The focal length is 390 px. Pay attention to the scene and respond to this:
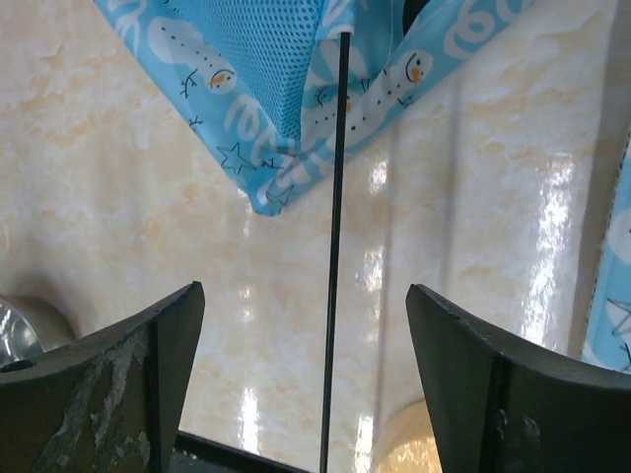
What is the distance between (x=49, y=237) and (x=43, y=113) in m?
0.106

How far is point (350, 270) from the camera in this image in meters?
0.251

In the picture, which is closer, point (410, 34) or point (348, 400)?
point (410, 34)

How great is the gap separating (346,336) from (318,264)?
0.172 feet

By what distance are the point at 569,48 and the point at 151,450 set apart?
0.243 m

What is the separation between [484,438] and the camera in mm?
83

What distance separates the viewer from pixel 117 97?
0.935 feet

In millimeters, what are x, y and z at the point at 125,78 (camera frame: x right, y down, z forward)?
(-138, -118, 279)

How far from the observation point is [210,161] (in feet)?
0.885

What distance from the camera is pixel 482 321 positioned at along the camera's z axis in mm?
106

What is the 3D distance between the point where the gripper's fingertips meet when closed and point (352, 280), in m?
0.107

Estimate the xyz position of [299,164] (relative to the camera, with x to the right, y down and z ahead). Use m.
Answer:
(-0.009, -0.042, 0.213)

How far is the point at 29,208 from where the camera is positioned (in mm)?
342

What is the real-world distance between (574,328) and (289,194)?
178 millimetres

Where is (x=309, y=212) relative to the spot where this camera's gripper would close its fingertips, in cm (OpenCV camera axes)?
(0.0, -3.8, 10.4)

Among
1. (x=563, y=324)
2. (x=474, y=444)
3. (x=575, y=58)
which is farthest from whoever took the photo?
(x=563, y=324)

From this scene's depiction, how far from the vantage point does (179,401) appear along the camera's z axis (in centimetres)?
12.1

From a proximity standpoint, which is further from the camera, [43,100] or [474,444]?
[43,100]

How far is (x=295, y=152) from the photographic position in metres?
0.242

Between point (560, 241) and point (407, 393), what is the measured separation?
0.435 feet

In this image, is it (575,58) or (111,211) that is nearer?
(575,58)

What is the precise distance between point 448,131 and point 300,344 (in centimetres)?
17.1

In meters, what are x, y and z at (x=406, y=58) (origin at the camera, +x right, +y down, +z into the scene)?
(0.041, -0.081, 0.171)

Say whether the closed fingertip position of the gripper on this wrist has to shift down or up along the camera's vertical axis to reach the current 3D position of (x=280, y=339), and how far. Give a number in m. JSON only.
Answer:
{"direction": "down", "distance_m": 0.052}

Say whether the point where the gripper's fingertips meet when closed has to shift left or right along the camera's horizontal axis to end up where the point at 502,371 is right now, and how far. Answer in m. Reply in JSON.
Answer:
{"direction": "right", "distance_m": 0.041}

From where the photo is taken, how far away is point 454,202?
0.222 m

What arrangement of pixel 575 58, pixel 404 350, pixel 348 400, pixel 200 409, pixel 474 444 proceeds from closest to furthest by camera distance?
pixel 474 444, pixel 575 58, pixel 404 350, pixel 348 400, pixel 200 409
